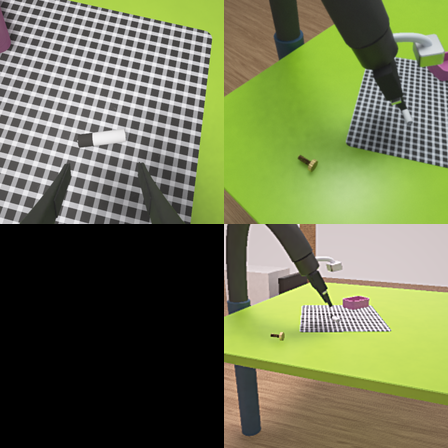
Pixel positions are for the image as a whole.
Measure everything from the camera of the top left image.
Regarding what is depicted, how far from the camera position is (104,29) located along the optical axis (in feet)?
0.653

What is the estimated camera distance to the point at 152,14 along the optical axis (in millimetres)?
206

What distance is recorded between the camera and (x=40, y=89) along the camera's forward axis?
0.596 ft

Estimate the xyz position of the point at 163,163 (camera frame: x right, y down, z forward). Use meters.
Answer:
(0.056, 0.057, 0.163)

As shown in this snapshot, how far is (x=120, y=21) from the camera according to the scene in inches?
7.95

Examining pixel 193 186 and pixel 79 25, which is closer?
pixel 193 186

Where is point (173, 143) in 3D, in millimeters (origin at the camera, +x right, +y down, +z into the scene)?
(70, 36, 167)

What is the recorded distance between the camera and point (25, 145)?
0.168 meters

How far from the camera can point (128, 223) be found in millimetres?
151

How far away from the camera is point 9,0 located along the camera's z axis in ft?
0.686

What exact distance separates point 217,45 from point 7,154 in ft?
0.950

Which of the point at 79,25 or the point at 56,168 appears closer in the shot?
the point at 56,168

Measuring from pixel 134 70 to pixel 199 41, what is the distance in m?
0.098

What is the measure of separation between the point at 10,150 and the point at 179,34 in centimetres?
25.1

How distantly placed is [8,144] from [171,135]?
18.3cm

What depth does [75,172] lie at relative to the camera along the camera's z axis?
0.161 metres

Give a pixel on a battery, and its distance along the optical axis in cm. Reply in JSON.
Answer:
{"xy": [101, 138], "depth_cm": 15.5}
